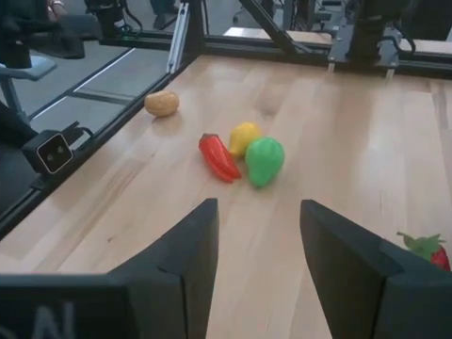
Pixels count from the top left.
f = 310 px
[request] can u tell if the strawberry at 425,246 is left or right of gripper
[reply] From what I can see, right.
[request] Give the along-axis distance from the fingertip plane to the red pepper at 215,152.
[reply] Estimated 29.1 cm.
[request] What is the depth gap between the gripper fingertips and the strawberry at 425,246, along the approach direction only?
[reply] Something like 14.2 cm.
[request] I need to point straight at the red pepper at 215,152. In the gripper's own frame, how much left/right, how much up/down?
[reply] Move 2.6 cm left and 6.7 cm down.
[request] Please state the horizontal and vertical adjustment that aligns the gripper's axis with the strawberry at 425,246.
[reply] Go 17.4 cm right and 11.1 cm down.
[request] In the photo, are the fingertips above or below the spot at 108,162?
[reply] The fingertips appear below the spot at 108,162 in the photo.
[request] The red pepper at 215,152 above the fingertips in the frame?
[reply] Yes.
